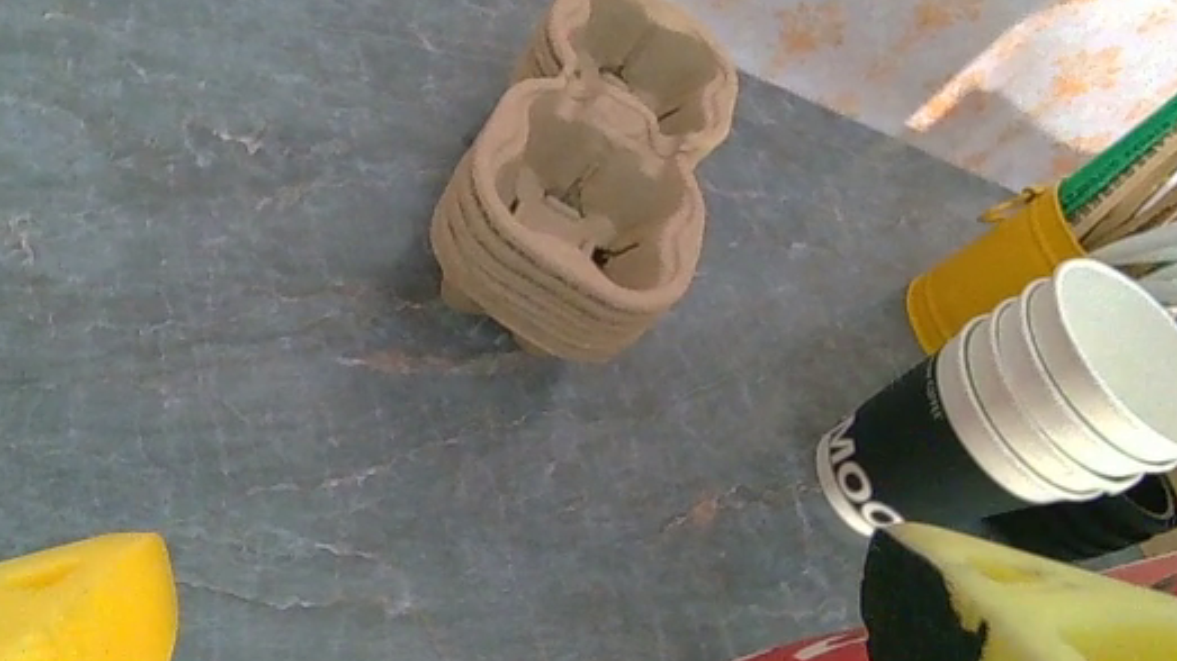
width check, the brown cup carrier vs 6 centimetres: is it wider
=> yes
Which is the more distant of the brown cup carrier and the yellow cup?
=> the yellow cup
